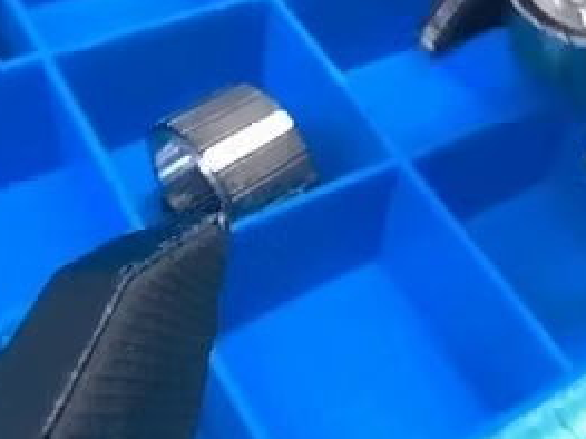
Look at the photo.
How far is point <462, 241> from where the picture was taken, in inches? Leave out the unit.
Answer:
7.2
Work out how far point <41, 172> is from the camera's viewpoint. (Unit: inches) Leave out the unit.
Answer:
8.8
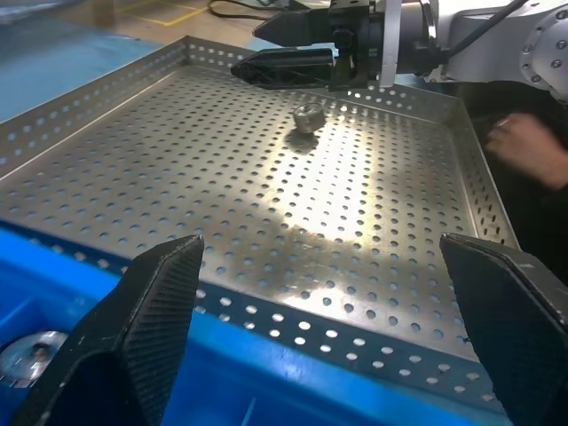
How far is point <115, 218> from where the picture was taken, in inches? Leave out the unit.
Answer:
10.5
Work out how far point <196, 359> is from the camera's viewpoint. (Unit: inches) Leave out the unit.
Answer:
5.6
